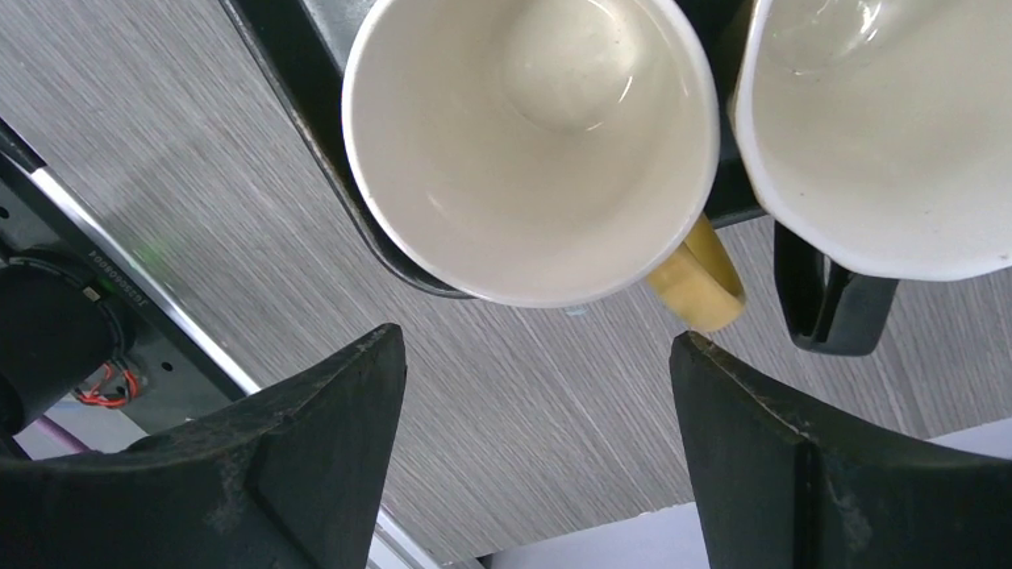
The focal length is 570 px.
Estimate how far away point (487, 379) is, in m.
0.293
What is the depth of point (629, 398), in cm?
28.8
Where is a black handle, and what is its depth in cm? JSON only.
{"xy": [838, 304], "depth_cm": 13.4}
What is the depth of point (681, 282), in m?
0.146
